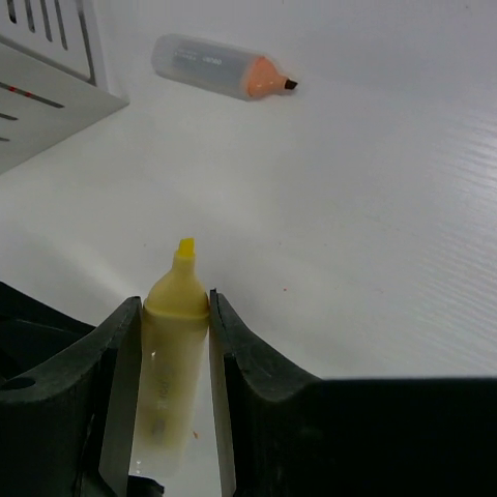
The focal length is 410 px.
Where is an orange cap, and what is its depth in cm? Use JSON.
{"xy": [265, 80], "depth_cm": 23.4}
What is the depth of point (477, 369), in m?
0.19
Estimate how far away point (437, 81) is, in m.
0.20
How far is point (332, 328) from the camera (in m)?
0.22
